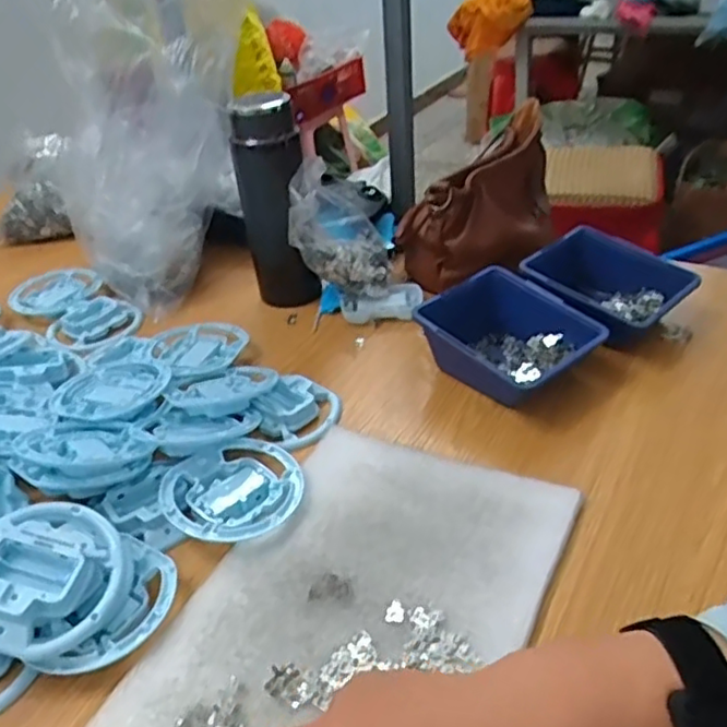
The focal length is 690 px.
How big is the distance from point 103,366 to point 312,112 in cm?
178.2

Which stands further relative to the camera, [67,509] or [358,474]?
[358,474]

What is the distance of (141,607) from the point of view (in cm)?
45.9

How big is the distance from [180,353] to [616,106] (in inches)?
67.22

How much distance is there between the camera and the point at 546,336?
64.7 cm

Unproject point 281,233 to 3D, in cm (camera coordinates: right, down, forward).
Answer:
(-8.9, -14.1, 74.8)

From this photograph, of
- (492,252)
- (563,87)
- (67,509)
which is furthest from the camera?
(563,87)

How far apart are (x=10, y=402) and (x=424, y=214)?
0.434m

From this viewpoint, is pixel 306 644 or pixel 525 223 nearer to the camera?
pixel 306 644

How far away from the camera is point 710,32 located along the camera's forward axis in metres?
1.647

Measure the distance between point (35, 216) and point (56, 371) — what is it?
1.320ft

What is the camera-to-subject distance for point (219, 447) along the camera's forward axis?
559 millimetres

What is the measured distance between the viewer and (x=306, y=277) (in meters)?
0.775

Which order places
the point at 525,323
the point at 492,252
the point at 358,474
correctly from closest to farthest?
1. the point at 358,474
2. the point at 525,323
3. the point at 492,252

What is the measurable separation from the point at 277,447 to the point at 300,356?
0.548 feet

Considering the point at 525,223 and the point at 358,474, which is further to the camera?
the point at 525,223

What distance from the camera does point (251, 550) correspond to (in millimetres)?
498

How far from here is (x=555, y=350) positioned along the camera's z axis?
25.23 inches

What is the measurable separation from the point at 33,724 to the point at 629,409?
0.492 m

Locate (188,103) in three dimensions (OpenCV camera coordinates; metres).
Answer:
(-0.196, -0.291, 0.772)

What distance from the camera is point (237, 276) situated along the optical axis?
833 millimetres

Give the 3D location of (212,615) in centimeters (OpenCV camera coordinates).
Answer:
(-9.9, 16.6, 45.4)

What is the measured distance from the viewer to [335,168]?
2.468m
